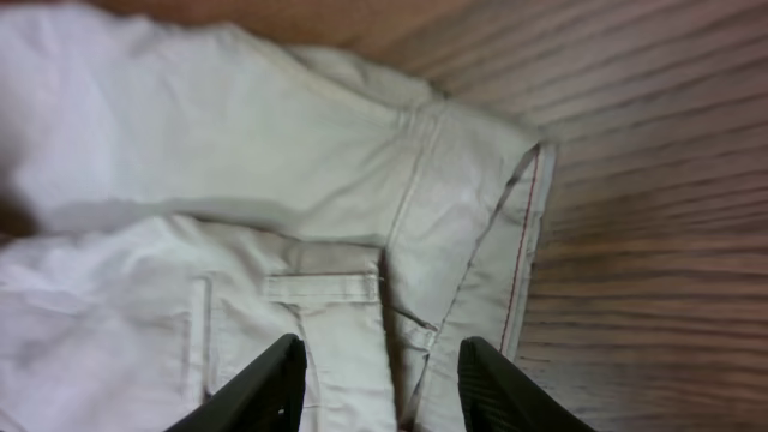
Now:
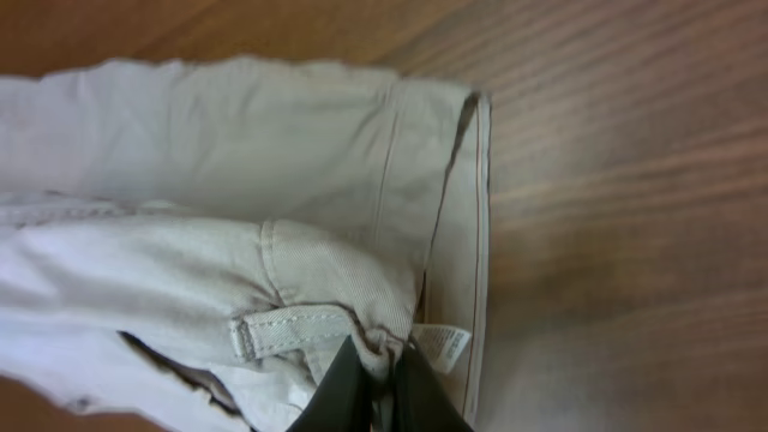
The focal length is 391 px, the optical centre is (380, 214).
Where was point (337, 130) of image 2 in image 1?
[353, 128]
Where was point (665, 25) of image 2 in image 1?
out of view
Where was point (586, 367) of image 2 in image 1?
out of view
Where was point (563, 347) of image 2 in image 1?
out of view
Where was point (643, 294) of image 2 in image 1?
out of view
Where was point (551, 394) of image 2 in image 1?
out of view
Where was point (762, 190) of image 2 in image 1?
out of view
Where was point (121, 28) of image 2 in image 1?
out of view
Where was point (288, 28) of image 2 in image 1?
out of view
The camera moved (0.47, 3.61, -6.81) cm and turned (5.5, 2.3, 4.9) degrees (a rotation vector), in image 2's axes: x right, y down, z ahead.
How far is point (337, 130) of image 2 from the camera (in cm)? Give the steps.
Same point in image 1: (353, 128)
Lens distortion: small
Without the rotation = (353, 128) rotated by (-5.5, -2.3, -4.9) degrees = (332, 170)
Disparity in y = 170 - 130 = 40 px
Pixels from centre = 170 - 214 = -44 px
Depth = (focal length × move down - pixels from centre × move ahead) / disparity = (391 × 3.61 - (-44) × (-6.81)) / 40 = (1411.51 - 299.64) / 40 = 1111.87 / 40 = 27.8 cm
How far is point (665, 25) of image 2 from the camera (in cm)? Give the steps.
Same point in image 1: out of view, so can't triangulate
Estimated depth ≈ 20.5 cm
